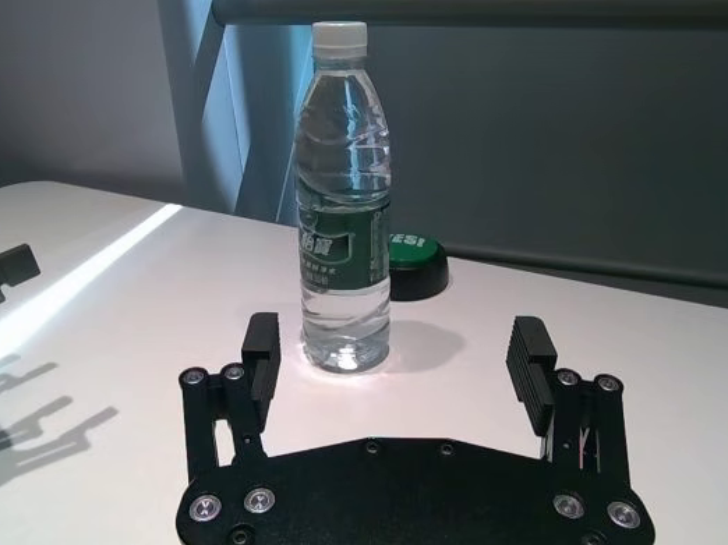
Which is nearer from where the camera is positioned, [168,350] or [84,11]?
[168,350]

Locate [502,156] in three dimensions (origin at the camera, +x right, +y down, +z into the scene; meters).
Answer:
(0.243, -0.203, 0.963)

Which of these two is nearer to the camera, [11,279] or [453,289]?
[11,279]

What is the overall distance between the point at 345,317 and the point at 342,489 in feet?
0.825

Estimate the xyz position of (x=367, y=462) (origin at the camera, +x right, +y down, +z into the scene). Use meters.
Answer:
(0.001, 0.038, 0.111)

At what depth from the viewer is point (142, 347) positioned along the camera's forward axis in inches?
16.11

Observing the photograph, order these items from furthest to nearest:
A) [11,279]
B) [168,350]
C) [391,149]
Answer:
1. [391,149]
2. [168,350]
3. [11,279]

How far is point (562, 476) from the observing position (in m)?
0.109

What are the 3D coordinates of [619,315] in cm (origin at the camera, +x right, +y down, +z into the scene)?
(20.8, 3.5, 44.8)

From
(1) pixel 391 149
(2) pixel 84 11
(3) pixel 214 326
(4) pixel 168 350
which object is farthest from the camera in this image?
(1) pixel 391 149

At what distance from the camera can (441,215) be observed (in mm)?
1051

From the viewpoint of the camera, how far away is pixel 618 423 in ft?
0.446

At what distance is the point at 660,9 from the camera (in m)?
0.607

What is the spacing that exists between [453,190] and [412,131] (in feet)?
0.435

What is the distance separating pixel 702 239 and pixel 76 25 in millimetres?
990

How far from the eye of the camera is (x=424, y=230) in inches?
42.43

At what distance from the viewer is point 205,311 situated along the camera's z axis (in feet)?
1.491

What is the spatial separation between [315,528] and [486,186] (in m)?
0.949

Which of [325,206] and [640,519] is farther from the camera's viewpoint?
[325,206]

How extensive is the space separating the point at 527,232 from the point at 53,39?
0.802 meters

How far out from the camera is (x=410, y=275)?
0.462 meters

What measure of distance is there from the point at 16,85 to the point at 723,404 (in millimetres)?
884

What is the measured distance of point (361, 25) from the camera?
298 mm
